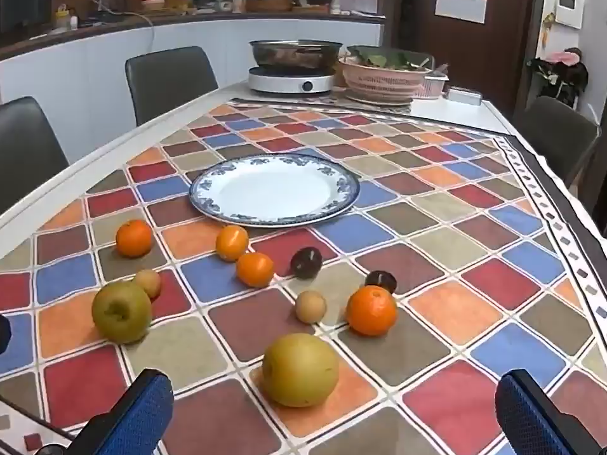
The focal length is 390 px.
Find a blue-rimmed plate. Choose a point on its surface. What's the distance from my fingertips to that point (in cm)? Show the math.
Where the fingertips would meet: at (337, 363), depth ≈ 12.9 cm
Blue-rimmed plate: at (263, 189), depth ≈ 50.7 cm
Forward = object depth − fingertip depth = 50.7 − 12.9 = 37.8 cm
Right of the fingertips ≈ -9.5 cm
Down from the fingertips ≈ -12.4 cm
Distance = √(forward² + right² + down²) = √(37.8² + (-9.5)² + (-12.4)²) = 40.9 cm
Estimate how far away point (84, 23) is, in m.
1.25
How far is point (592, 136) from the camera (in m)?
0.69
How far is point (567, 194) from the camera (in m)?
0.60
